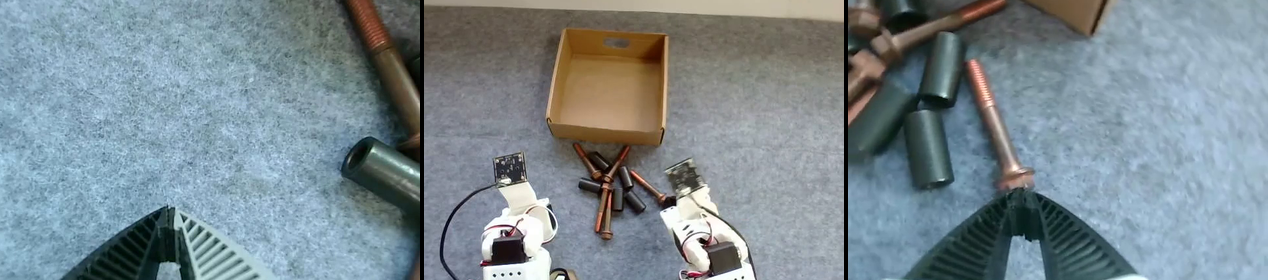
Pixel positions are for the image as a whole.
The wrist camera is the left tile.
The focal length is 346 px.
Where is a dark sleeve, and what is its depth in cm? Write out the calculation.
Position in the image: (391, 176)
Edges: (382, 198), (406, 157)
Span in pixels = √((406 - 382)² + (198 - 157)²) = 48 px
True span ≈ 1.6 cm
Distance from the camera = focal length × true span / span in pixels = 346 × 1.6 / 48 = 11.5 cm
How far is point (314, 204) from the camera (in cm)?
13.0
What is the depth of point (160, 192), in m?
0.124
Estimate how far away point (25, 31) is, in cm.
12.2
